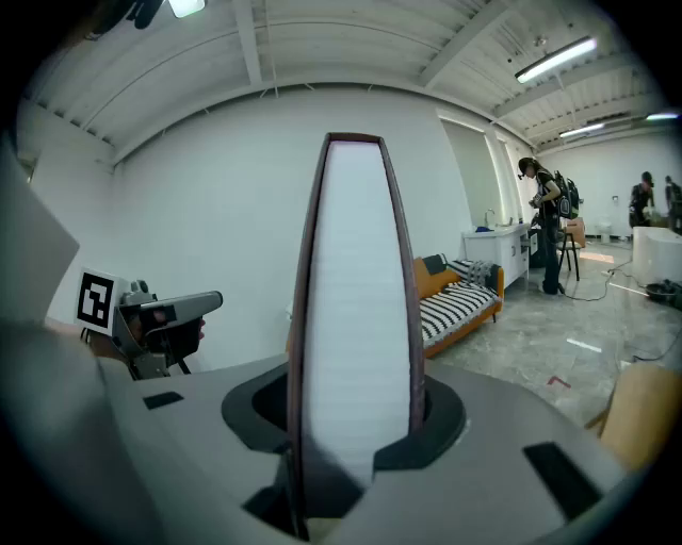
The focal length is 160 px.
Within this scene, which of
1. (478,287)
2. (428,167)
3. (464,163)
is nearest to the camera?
(478,287)

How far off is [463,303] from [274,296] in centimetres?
148.6

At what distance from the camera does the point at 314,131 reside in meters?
1.204

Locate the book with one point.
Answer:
(355, 299)

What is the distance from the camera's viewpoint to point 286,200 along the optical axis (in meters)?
1.233

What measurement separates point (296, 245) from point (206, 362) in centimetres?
150.5

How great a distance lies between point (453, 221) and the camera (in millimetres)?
1606

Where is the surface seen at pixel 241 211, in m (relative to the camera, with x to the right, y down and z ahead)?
(-0.841, -0.502, 1.163)

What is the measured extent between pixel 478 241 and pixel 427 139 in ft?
4.313

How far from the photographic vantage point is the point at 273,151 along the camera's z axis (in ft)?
3.791

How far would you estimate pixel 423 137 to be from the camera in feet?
4.693

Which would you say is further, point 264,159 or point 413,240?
point 413,240

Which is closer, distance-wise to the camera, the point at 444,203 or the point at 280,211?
the point at 280,211

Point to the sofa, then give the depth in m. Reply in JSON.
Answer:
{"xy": [464, 303], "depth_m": 0.999}

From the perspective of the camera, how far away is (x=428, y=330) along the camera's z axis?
34.98 inches

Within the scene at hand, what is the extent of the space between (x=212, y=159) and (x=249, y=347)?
5.825 feet

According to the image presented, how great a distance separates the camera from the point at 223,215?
113.0cm

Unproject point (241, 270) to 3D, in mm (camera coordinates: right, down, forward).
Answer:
(-844, -6, 1214)

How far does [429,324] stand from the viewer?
0.934 meters
